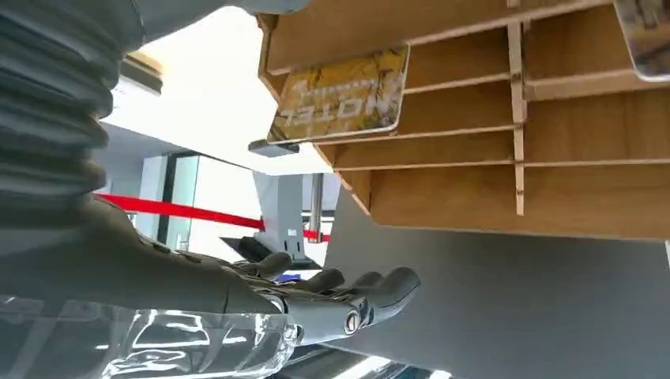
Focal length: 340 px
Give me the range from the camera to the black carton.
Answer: Black carton not found.
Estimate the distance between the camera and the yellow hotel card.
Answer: 12.9 cm.
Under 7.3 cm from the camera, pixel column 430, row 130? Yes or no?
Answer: No.
